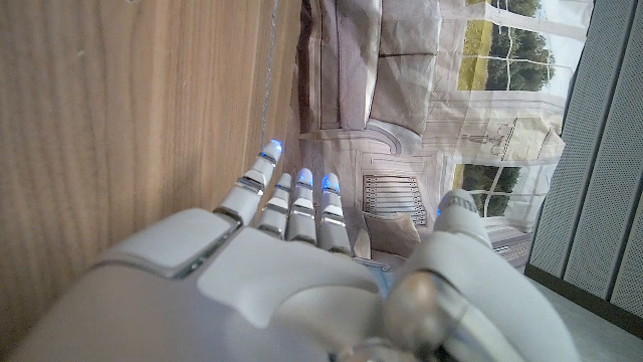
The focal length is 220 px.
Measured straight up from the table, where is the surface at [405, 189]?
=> 0.358 metres.
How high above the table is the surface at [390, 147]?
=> 0.304 metres.
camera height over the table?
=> 0.109 metres.
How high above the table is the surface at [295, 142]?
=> 0.029 metres.
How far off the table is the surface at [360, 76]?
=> 0.185 metres.
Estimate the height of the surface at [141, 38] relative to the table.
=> 0.000 metres.
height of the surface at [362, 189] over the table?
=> 0.235 metres.
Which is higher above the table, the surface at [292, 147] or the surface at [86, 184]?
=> The surface at [292, 147].
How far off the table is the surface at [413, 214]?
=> 0.388 metres.
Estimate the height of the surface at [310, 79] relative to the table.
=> 0.050 metres.
